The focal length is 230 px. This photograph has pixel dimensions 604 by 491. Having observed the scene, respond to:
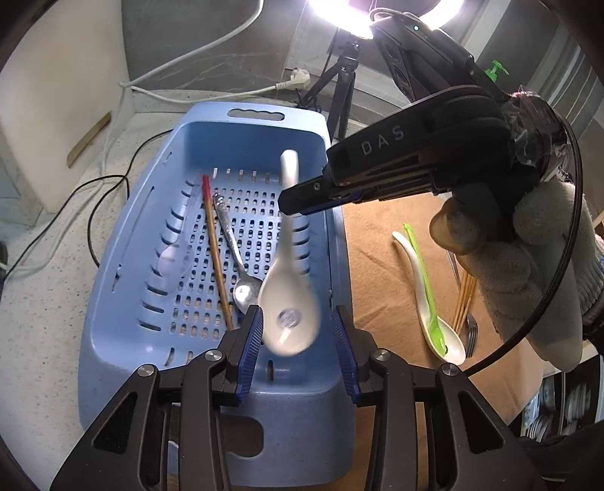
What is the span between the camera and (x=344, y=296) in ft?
0.495

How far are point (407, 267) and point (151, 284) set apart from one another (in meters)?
0.276

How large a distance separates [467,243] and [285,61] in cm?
39.6

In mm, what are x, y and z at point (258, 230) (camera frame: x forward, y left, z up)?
(253, 44, 23)

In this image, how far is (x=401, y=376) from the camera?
6.4cm

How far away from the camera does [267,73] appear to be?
31.9cm

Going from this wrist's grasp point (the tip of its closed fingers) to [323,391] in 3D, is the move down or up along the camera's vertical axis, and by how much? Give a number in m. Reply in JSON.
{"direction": "down", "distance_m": 0.046}

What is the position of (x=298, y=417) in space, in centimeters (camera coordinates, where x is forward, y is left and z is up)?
(10.7, 0.0, -9.3)

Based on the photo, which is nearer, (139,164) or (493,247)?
(493,247)

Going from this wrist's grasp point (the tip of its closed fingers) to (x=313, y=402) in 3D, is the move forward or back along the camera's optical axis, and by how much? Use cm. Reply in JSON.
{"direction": "back", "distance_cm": 1.8}

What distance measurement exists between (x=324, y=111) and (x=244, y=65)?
0.588 feet

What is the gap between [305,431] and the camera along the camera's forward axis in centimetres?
10.3

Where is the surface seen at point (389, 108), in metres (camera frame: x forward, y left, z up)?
(0.433, -0.211, 0.328)

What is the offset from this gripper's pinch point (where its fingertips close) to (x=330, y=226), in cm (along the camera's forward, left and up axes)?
(5.6, -2.6, 5.5)

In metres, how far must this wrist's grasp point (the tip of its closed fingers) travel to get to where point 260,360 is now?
0.087

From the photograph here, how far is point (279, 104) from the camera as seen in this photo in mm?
364

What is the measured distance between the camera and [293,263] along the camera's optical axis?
0.523 feet

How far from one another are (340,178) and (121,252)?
165 millimetres

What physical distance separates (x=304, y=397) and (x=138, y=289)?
0.529 ft

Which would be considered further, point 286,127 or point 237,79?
point 237,79

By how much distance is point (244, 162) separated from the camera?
0.281 m

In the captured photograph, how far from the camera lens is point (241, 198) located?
273mm

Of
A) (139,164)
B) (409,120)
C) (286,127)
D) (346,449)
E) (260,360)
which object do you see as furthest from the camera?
(139,164)

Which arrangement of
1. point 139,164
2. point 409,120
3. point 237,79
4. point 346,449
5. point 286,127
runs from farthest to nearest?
point 237,79
point 139,164
point 286,127
point 346,449
point 409,120

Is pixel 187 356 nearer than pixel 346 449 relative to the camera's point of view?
No

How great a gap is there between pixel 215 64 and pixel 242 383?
45.3 centimetres

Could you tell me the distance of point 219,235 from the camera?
24.0 centimetres
